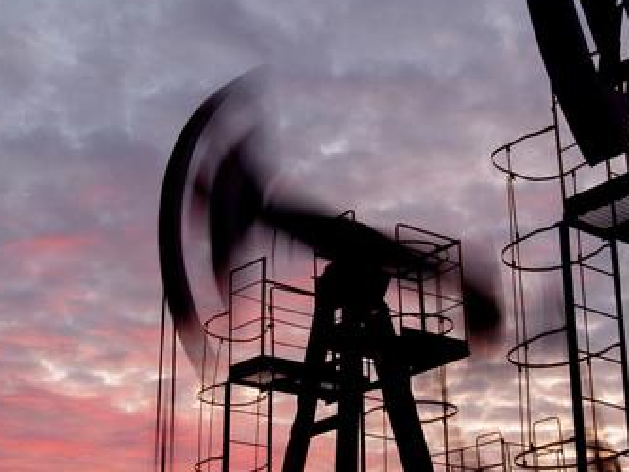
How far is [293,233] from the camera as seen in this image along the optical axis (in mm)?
15353

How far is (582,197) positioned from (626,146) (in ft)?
4.36

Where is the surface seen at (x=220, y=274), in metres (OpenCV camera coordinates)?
(-1.29, 0.55, 14.78)

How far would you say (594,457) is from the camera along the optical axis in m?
13.5

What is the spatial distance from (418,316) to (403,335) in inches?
19.5

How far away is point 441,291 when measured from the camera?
614 inches

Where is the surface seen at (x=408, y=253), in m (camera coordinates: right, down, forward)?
(1.40, 0.28, 15.54)

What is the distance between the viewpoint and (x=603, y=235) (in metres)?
10.3

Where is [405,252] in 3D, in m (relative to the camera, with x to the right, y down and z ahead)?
(1.34, 0.25, 15.50)

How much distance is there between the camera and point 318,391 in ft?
48.7

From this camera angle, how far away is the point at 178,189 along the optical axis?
47.3 ft

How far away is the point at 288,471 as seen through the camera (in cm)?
1456

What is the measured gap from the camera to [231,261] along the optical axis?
1497 cm

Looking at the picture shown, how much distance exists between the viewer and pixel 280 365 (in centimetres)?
1449
